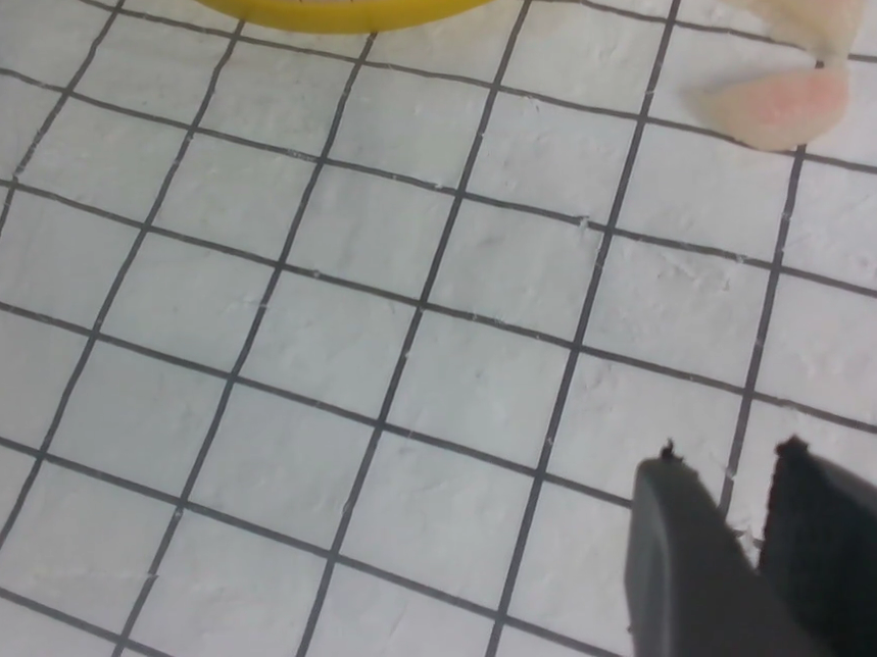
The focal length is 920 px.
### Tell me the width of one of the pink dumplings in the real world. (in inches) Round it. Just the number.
1

